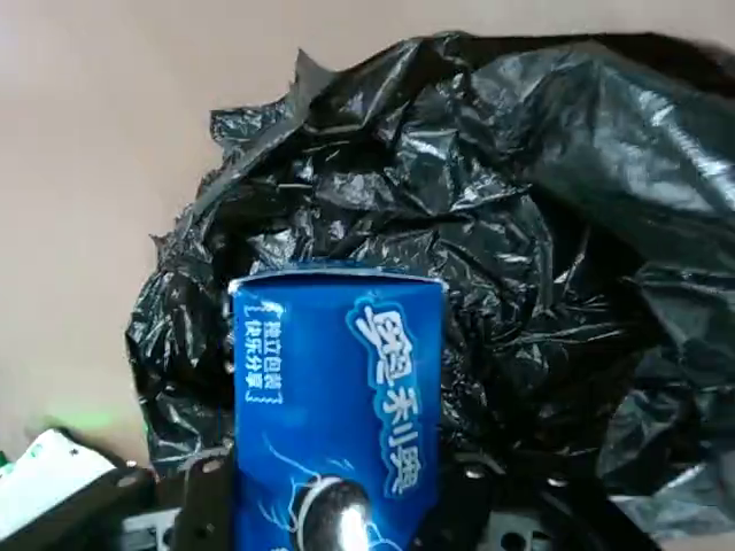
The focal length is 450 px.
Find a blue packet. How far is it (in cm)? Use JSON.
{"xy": [338, 344], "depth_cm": 9.0}
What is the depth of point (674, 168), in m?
0.148
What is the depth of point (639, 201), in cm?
15.7
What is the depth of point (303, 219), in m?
0.285
